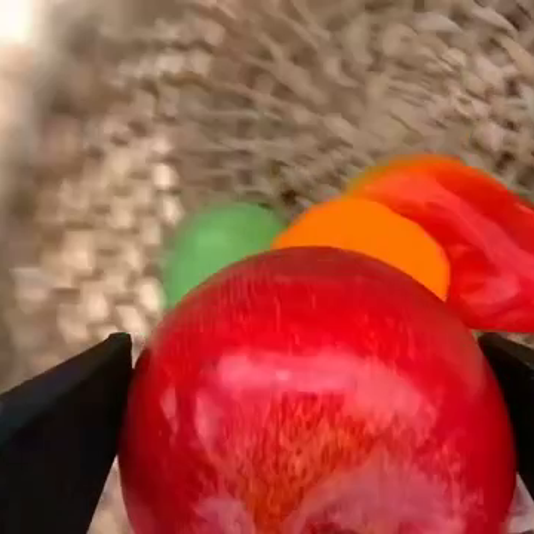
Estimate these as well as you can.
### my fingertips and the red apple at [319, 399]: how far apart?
0.036 m

